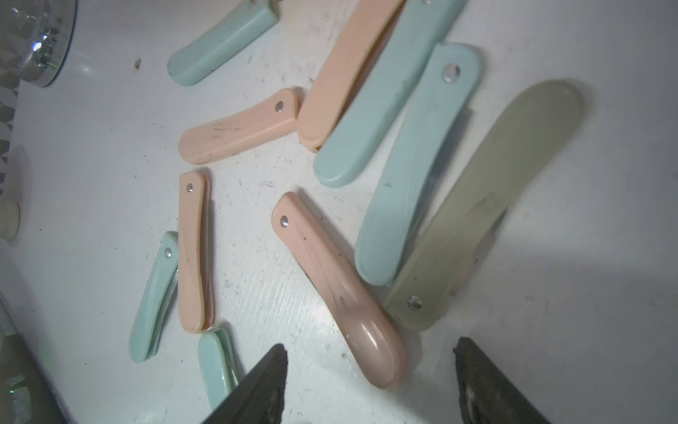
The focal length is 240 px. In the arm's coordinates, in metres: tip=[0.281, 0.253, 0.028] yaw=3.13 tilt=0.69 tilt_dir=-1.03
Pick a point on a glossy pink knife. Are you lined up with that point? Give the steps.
Glossy pink knife: pixel (341, 293)
Spot straight below the gripper: (363, 349)
Gap right in the picture ~ -0.010 m
Gap up in the picture ~ 0.021 m
Picture right, in the arm's axes = (cos(yaw), sin(yaw)) = (cos(3.13), sin(3.13)) = (-1.000, 0.012)
Picture up, in the arm's axes = (-sin(yaw), cos(yaw)) = (-0.012, -1.000)
Move = gap right * picture right + gap up * picture up = -0.010 * (-1.000, 0.012) + 0.021 * (-0.012, -1.000) = (0.010, -0.021) m
Target = tip + move = (0.281, 0.253) + (0.010, -0.021) = (0.291, 0.232) m
Distance to move = sqrt(0.010**2 + (-0.021)**2) = 0.023 m
Lined up (within 0.02 m)? 0.023 >= 0.02, so no
